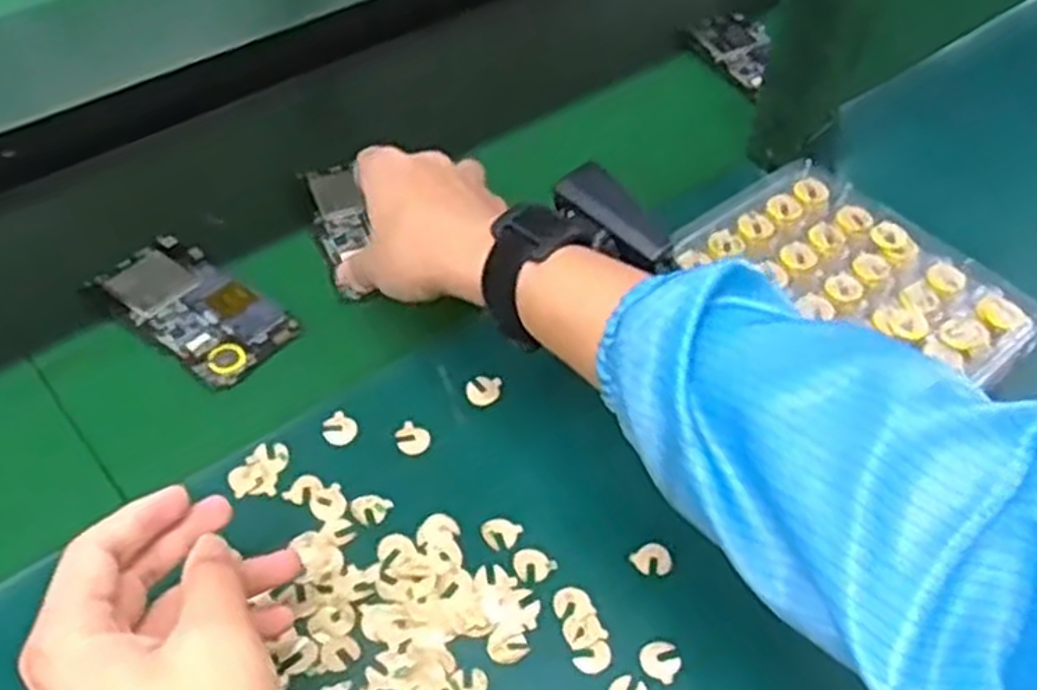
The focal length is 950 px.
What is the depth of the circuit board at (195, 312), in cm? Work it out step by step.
Edges: (128, 259), (263, 363)
Actual size ~ 10.1 cm
Size in the image = sqrt((263 - 128)**2 + (363 - 259)**2) = 170 px
Distance from the camera = focal length * actual size / size in the image = 950 * 10.1 / 170 = 56.4 cm
